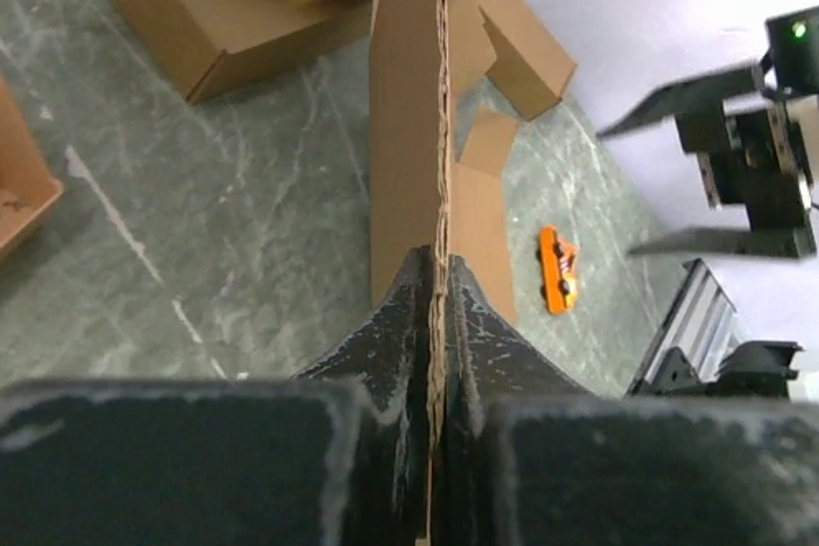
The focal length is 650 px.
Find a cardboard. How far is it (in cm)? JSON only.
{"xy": [223, 32], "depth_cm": 42.4}
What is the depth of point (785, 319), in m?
0.87
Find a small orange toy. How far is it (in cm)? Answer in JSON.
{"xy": [556, 254], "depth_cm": 64.9}
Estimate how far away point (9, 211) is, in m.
0.35
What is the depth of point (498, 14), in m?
0.70
